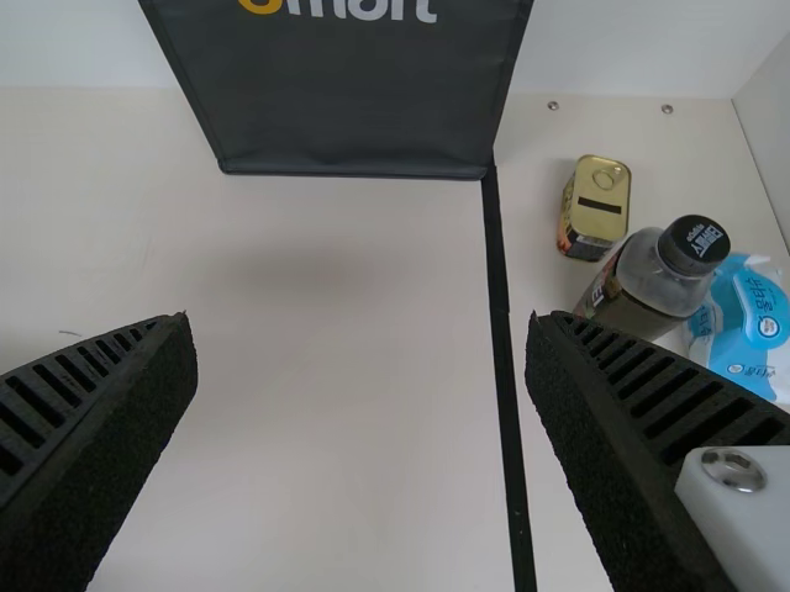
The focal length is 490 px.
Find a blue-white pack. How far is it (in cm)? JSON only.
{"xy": [736, 336], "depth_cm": 40.7}
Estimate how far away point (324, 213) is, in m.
0.52
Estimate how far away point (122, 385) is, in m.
0.09
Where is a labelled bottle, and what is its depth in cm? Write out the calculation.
Location: (651, 286)
Edge pixels: (621, 249), (698, 307)
Apparent size = sqrt((698 - 621)^2 + (307 - 249)^2) = 96 px
True size ≈ 6.6 cm
Distance = focal length * true size / apparent size = 490 * 6.6 / 96 = 33.7 cm
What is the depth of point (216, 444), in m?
0.42
